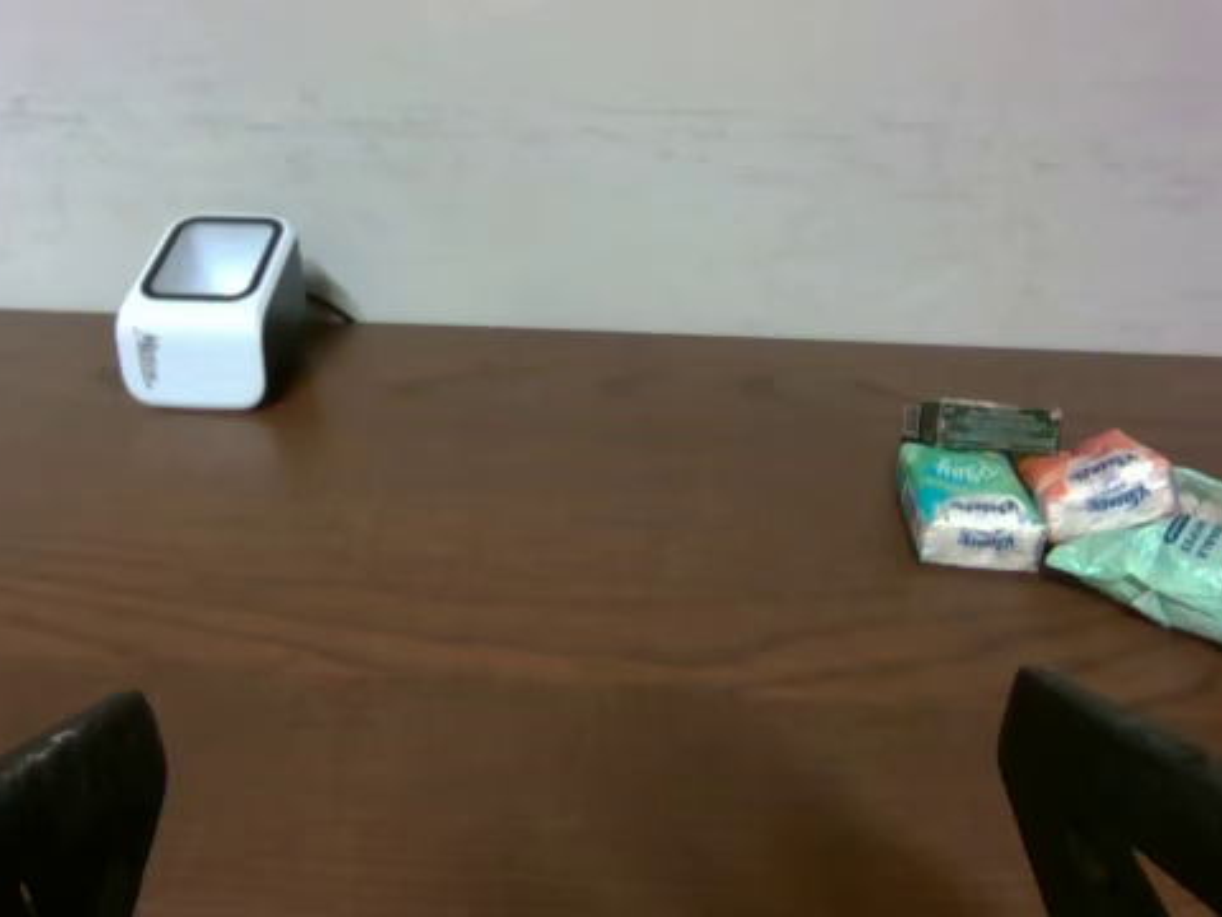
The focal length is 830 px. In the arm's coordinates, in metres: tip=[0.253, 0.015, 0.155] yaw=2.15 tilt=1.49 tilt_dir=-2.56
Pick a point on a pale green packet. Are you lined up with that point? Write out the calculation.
Pale green packet: pixel (1177, 564)
Spot straight below the gripper: below the picture
Error right in the picture: about 0.262 m
Error up in the picture: about 0.217 m
Picture right, in the arm's axes = (cos(yaw), sin(yaw)) = (cos(2.15), sin(2.15)) = (-0.547, 0.837)
Picture up, in the arm's axes = (-sin(yaw), cos(yaw)) = (-0.837, -0.547)
Move = error right * picture right + error up * picture up = 0.262 * (-0.547, 0.837) + 0.217 * (-0.837, -0.547) = (-0.325, 0.101) m
Target = tip + move = (0.253, 0.015) + (-0.325, 0.101) = (-0.072, 0.116) m
Distance to move = sqrt((-0.325)^2 + 0.101^2) = 0.340 m
Lined up (within 0.02 m)? 0.340 >= 0.02, so no
